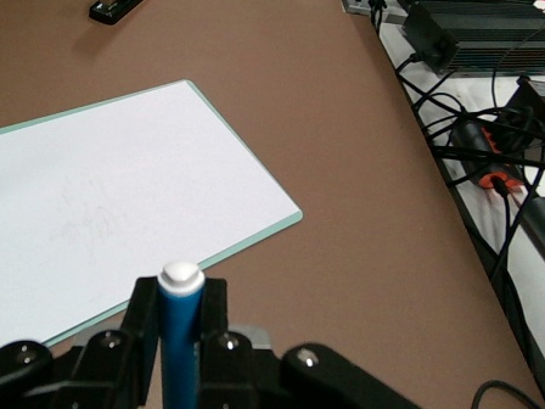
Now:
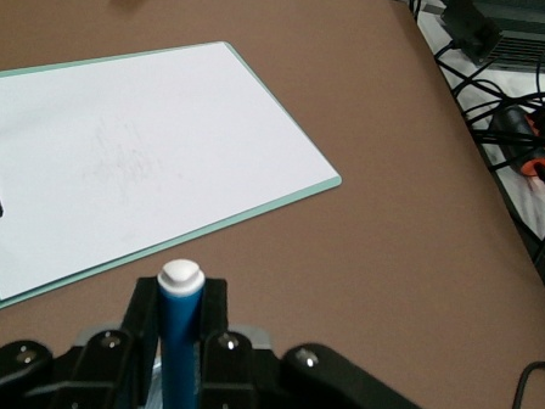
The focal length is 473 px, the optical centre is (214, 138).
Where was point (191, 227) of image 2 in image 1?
hidden
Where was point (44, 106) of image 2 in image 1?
[11, 169]
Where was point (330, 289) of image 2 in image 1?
[292, 329]
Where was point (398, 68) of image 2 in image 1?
[359, 89]
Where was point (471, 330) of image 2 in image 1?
[428, 356]
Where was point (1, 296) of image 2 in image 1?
out of view
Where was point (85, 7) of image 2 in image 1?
[48, 58]
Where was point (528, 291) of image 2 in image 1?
[484, 310]
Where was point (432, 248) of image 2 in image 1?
[391, 276]
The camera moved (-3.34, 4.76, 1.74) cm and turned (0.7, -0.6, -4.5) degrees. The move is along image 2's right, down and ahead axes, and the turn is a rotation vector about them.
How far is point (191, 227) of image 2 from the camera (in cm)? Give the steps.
Same point in image 1: hidden, so can't triangulate
Depth: about 36.0 cm
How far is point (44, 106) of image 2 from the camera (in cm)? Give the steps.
Same point in image 1: (11, 169)
Lens distortion: small
Without the rotation = (11, 169) rotated by (-0.7, 0.6, 4.5) degrees = (15, 159)
Parallax in y = 159 - 106 = 53 px
Pixels from centre = 159 - 138 = 21 px
Depth = (focal length * move down - pixels from centre * move ahead) / parallax = (473 * 4.76 - 21 * 1.74) / 53 = (2251.48 - 36.54) / 53 = 2214.94 / 53 = 41.8 cm
